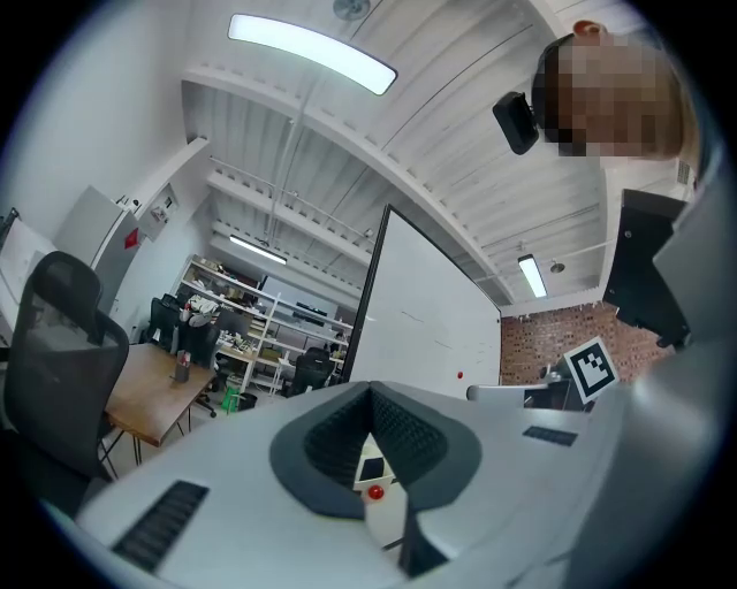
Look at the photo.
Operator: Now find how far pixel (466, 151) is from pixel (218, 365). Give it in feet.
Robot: 12.9 ft.
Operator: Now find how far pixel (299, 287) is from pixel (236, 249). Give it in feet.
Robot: 7.0 ft.
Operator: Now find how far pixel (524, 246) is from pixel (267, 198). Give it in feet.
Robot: 14.6 ft.
